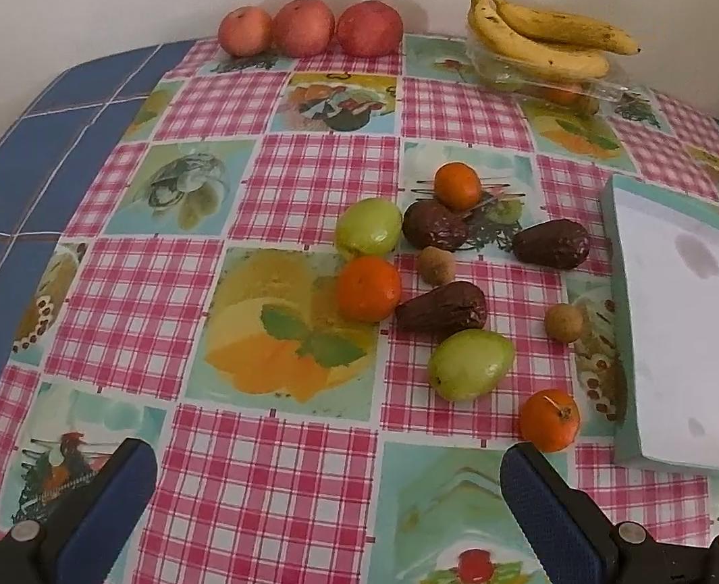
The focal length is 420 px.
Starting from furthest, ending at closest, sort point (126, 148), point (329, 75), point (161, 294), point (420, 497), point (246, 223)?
1. point (329, 75)
2. point (126, 148)
3. point (246, 223)
4. point (161, 294)
5. point (420, 497)

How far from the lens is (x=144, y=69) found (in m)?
0.460

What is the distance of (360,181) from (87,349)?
0.242 m

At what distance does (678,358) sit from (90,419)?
41.2 cm

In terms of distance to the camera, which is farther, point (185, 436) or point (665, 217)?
point (665, 217)

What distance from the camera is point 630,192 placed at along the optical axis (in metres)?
0.298

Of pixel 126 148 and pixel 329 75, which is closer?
pixel 126 148

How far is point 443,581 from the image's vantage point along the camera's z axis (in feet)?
0.566

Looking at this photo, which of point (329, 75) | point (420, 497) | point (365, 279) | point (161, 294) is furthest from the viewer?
point (329, 75)

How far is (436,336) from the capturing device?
25.2 centimetres

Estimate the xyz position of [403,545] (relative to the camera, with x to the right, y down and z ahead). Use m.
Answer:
(0.025, 0.129, 0.184)

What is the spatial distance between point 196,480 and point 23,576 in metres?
0.174

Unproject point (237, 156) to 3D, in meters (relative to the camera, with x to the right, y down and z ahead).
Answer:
(-0.104, -0.120, 0.340)

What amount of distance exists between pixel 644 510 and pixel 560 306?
145mm

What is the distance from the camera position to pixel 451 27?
1.532ft

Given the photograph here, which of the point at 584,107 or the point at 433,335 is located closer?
the point at 433,335

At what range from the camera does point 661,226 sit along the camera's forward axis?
30.1 cm

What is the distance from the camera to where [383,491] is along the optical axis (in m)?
0.201

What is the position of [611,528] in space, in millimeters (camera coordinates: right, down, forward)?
(53, 46, 63)

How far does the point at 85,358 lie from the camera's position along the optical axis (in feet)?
0.787

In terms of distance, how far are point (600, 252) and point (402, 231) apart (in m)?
0.163

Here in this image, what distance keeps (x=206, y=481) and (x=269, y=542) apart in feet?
0.163

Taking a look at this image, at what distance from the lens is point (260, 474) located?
0.672 feet
